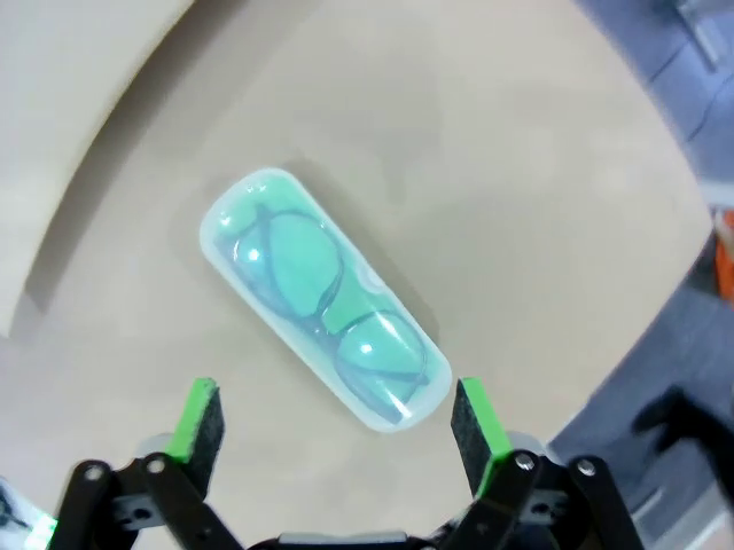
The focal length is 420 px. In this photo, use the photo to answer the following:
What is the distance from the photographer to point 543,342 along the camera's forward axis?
25.7 cm

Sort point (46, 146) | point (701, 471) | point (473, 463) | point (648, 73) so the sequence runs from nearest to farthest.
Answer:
1. point (473, 463)
2. point (46, 146)
3. point (648, 73)
4. point (701, 471)

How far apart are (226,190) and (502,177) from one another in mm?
156

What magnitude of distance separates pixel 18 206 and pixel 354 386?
0.21m

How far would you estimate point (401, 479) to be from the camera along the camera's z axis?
0.28m

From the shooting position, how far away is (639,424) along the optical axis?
1383 millimetres

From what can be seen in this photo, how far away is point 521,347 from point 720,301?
1.71m

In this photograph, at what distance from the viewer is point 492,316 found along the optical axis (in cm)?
24.8

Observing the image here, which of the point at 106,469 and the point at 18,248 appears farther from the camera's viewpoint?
the point at 18,248

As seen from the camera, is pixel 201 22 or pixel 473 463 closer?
pixel 473 463

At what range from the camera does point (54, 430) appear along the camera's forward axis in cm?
24.5

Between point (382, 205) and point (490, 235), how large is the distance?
0.07 meters

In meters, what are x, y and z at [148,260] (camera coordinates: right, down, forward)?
(-0.128, -0.013, 0.220)

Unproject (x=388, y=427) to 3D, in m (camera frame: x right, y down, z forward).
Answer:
(0.013, 0.094, 0.259)

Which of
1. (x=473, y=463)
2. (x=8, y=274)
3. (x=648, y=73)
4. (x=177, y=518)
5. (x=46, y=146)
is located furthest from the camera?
(x=648, y=73)

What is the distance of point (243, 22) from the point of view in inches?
7.53

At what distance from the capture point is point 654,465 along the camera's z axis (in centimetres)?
148.1

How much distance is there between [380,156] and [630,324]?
21.5cm

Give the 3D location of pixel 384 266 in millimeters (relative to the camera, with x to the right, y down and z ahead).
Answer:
(10, -10, 234)

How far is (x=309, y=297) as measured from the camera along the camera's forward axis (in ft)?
0.71

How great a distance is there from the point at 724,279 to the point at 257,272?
5.795 feet

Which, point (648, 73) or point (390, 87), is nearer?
point (390, 87)

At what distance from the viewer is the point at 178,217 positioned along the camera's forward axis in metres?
0.22
